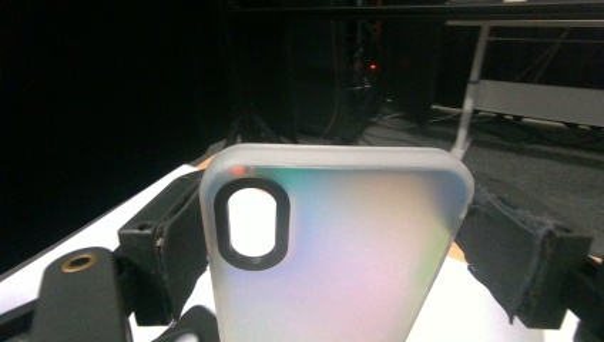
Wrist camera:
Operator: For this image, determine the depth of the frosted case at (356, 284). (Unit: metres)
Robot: 0.089 metres
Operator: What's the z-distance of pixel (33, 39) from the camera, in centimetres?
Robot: 86.0 centimetres
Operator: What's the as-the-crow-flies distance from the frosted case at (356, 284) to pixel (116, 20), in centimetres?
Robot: 127.0 centimetres
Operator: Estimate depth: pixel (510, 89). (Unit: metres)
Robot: 1.371 metres
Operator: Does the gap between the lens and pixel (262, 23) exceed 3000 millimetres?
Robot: No
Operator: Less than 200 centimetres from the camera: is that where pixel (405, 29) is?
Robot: Yes
